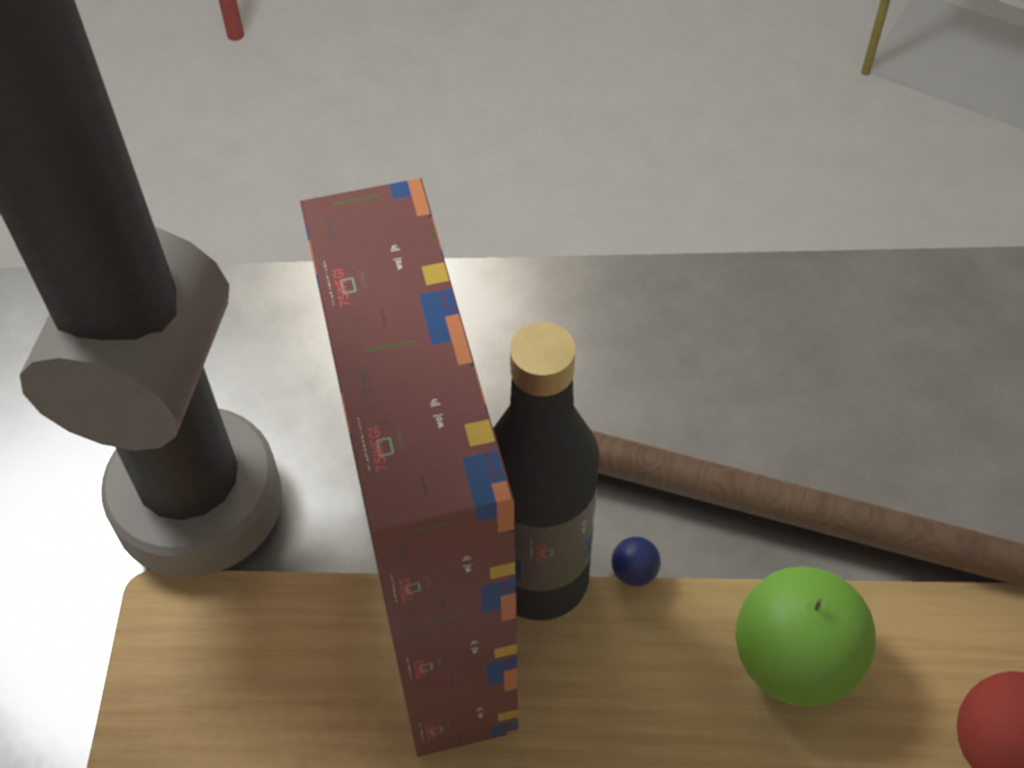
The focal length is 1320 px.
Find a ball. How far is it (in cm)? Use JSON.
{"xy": [636, 561], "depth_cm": 76.7}
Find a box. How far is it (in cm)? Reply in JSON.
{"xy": [422, 460], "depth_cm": 53.2}
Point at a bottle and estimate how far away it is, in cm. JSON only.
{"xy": [548, 473], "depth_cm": 65.1}
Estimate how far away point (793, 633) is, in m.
0.70
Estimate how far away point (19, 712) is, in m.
0.75
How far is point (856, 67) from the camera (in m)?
2.06
